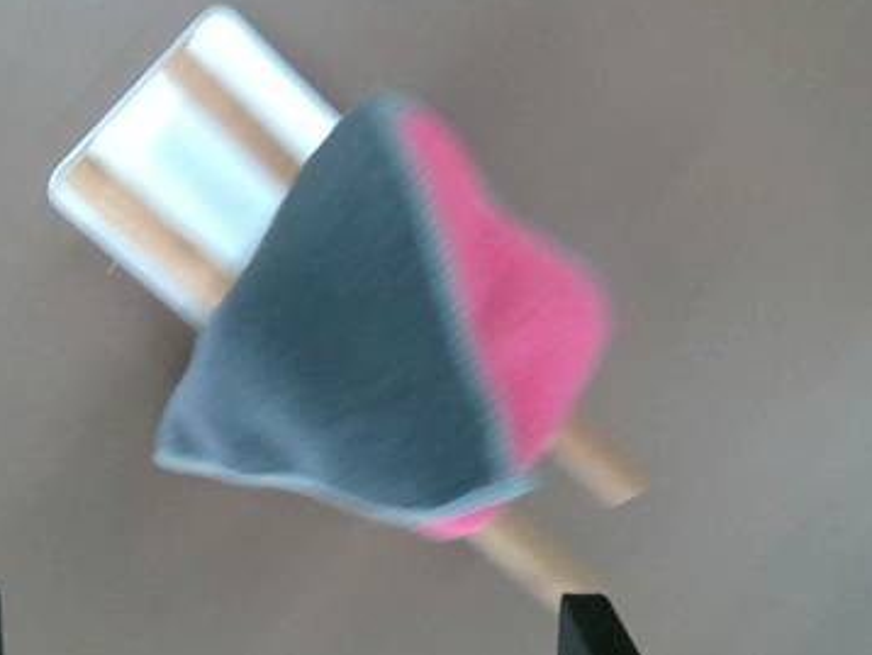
What planar nudge makes the fingers point straight at the towel at <373, 344>?
[a] 19 mm to the right, 22 mm down
[b] 19 mm to the right, 22 mm up
Answer: [b]
lateral delta fingertips to the rack at <144, 161>
[a] 74 mm to the left
[b] 74 mm to the right
Answer: [a]
Need the vertical delta between the gripper's pointing axis and the rack at <144, 161> in tool coordinates.
[a] 80 mm down
[b] 80 mm up
Answer: [b]
